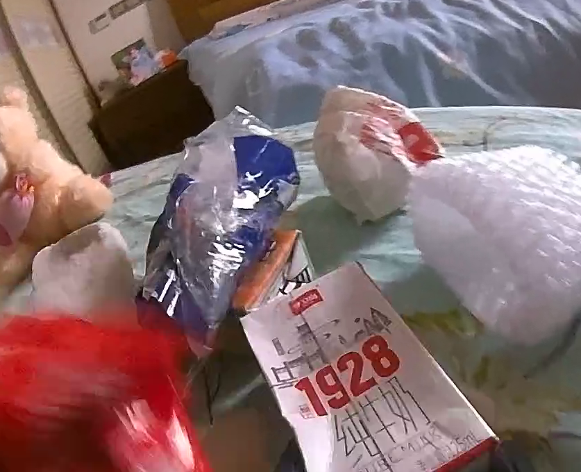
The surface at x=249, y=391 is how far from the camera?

About 16.3 cm.

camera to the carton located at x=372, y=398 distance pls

About 10.3 cm.

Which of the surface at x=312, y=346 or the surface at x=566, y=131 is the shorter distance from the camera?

The surface at x=312, y=346.

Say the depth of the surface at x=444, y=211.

About 14.4 cm.

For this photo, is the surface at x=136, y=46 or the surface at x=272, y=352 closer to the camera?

The surface at x=272, y=352.

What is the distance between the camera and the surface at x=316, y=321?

About 13.3 cm.

